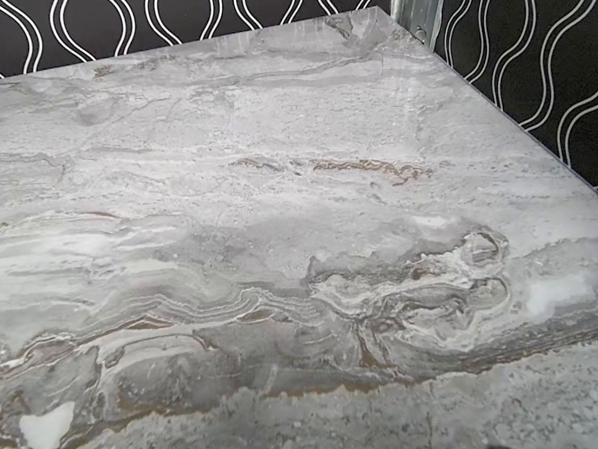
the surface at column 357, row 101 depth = 320 millimeters
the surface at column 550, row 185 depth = 245 millimeters
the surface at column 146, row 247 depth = 223 millimeters
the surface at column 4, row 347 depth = 182 millimeters
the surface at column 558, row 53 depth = 295 millimeters
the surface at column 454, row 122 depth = 294 millimeters
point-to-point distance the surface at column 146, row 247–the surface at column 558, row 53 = 297 millimeters
